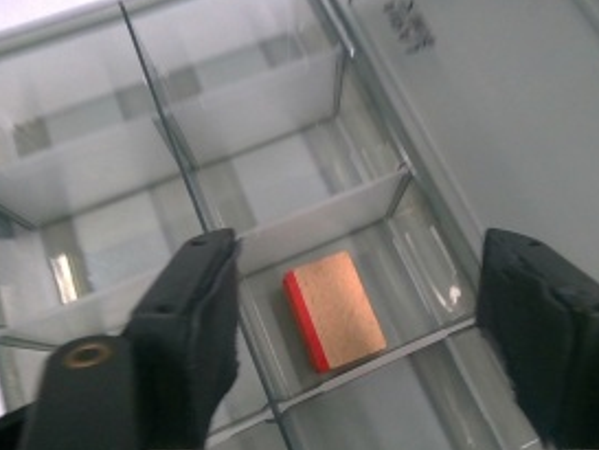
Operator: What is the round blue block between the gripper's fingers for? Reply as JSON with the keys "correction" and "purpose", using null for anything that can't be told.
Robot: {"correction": "The block is not round or blue; it is rectangular, with a tan top and a red side.", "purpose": null}
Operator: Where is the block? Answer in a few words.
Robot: Inside a compartment of the clear box
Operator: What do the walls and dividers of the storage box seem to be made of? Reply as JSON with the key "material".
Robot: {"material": "clear plastic"}
Operator: Say the depth of the small flat block seen at (332, 310). Answer in a sentence.
Robot: The small flat block seen at (332, 310) sits 15.5 centimetres from the camera.
